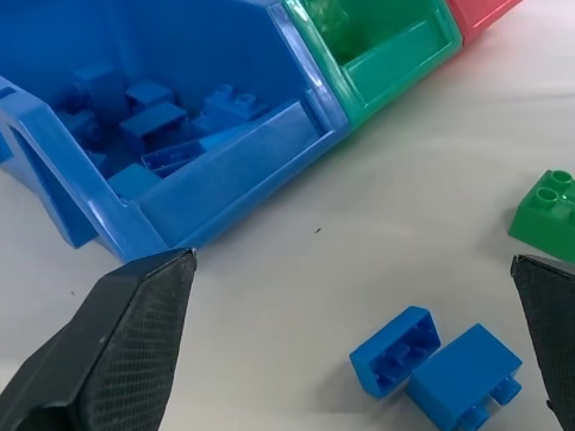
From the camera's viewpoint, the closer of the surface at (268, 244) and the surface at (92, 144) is the surface at (268, 244).
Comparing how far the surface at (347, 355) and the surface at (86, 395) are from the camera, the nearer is the surface at (86, 395).
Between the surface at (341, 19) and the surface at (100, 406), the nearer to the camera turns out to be the surface at (100, 406).
